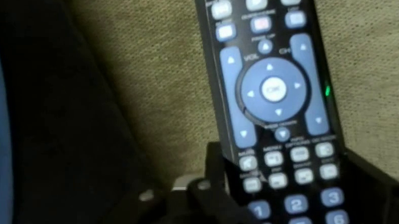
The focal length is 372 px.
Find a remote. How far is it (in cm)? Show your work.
Location: (274, 88)
Edge pixels: (213, 99), (328, 75)
Size in pixels = √((328 - 213)² + (99 - 75)²) = 117 px
Actual size ≈ 5.0 cm
Distance from the camera = focal length × actual size / size in pixels = 372 × 5.0 / 117 = 15.9 cm
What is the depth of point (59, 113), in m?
0.232
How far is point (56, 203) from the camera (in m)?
0.215
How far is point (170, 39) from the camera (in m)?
0.294
